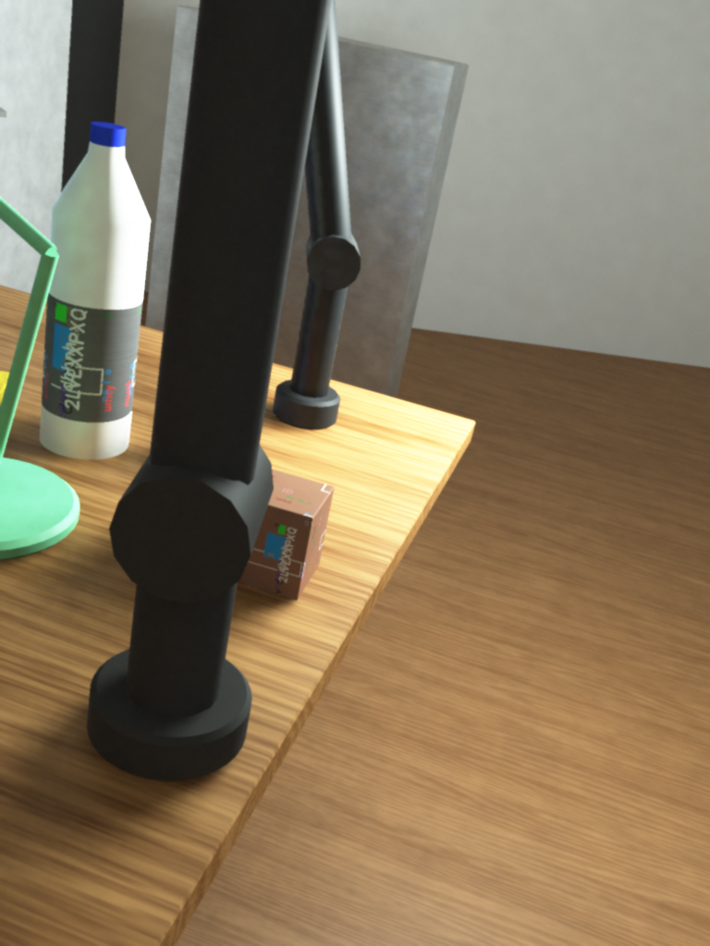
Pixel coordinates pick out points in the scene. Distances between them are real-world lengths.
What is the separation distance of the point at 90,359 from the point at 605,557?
1.660 m

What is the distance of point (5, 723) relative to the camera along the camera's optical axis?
0.638 m

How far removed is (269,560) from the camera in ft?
2.685

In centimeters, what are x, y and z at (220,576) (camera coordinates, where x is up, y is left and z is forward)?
(-5.8, 7.5, 55.9)

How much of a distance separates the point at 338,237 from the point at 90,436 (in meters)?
0.333

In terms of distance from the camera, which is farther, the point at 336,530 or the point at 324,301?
the point at 324,301

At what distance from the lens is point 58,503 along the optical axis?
0.863 meters

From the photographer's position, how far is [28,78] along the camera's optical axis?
91.17 inches

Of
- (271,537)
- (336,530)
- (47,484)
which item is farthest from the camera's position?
(336,530)

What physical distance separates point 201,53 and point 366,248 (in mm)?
2048

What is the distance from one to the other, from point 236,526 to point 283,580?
28.4 centimetres

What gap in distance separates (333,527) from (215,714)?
0.344 metres

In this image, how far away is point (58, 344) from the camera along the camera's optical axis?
938 mm

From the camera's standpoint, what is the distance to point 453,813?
1495 mm

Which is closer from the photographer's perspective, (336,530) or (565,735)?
(336,530)

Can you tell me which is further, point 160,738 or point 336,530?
point 336,530

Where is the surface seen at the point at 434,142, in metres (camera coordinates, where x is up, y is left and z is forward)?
(0.774, -0.185, 2.342)

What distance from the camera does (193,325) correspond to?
515 mm

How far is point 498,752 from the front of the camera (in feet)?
5.380

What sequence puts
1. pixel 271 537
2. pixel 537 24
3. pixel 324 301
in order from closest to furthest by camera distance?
pixel 271 537 → pixel 324 301 → pixel 537 24

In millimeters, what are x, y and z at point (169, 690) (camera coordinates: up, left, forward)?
(-133, 113, 611)

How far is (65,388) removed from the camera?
0.953m

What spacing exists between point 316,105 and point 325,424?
0.347m
